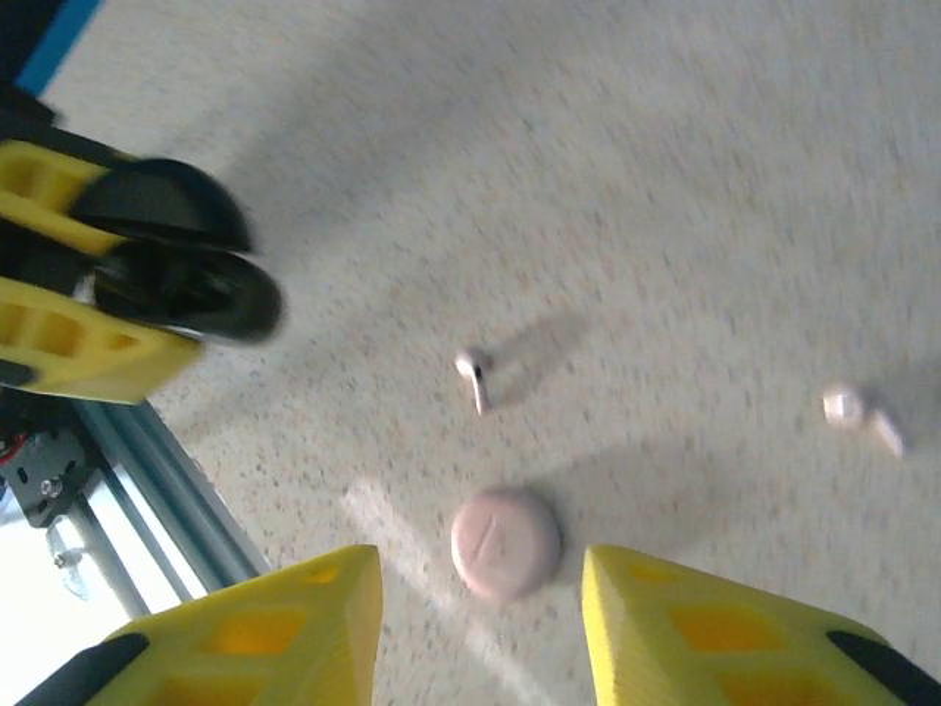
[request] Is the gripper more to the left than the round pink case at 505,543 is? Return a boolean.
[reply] true
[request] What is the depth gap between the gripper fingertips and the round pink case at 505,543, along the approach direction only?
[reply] 11.9 cm
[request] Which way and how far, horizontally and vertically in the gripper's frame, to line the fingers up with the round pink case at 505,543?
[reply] right by 1.2 cm, then down by 10.9 cm
